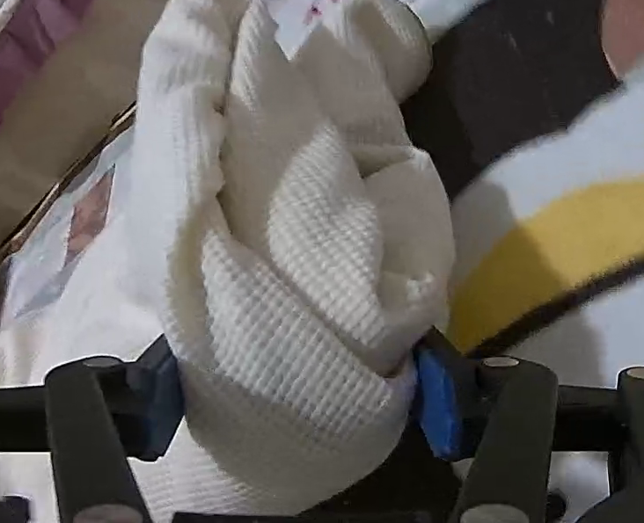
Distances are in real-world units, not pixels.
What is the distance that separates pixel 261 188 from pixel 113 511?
3.35 inches

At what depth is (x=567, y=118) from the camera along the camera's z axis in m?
0.20

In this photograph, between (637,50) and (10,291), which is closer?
(637,50)

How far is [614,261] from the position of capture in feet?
0.57

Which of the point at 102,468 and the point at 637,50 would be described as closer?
the point at 102,468

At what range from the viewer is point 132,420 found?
0.10 m

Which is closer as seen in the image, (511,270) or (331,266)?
(331,266)

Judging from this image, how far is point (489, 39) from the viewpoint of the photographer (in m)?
0.24

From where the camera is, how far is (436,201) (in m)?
0.16

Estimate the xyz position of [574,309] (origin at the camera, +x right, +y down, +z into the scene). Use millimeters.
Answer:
(72, 15, 178)

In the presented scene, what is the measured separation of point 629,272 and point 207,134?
11.9cm

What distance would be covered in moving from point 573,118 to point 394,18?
0.247 feet

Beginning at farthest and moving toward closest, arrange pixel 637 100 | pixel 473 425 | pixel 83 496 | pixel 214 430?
pixel 637 100 → pixel 214 430 → pixel 473 425 → pixel 83 496

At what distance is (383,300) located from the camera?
0.429 ft

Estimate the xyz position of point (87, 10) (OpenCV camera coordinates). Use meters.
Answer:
(-0.170, -0.179, 0.428)

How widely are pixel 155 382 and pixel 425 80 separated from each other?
0.614 ft

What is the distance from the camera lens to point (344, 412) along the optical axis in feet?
0.40

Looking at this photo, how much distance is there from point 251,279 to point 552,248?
0.11m

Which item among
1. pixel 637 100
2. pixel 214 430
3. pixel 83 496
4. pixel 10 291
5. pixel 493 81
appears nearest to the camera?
pixel 83 496

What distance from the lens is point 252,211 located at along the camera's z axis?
5.27 inches

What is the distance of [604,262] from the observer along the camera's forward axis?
17.6 cm

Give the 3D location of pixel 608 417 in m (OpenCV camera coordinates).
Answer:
(0.043, 0.024, 0.090)

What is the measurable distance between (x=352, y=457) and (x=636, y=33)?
0.16 metres
